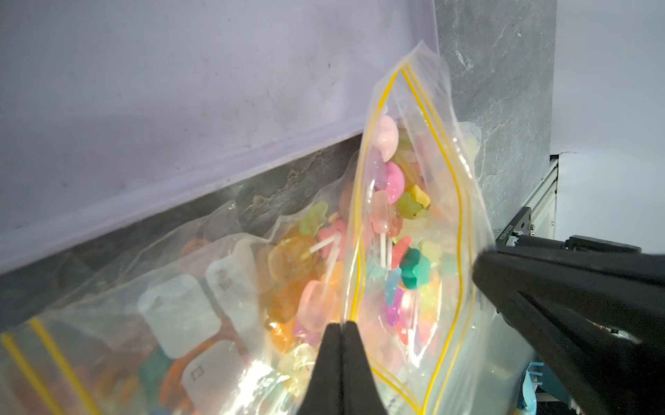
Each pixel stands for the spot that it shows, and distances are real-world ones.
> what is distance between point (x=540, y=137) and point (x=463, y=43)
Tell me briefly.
Just about 30cm.
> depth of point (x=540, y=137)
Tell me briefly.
Approximately 40cm.
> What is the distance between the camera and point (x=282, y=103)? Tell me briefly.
Approximately 12cm.
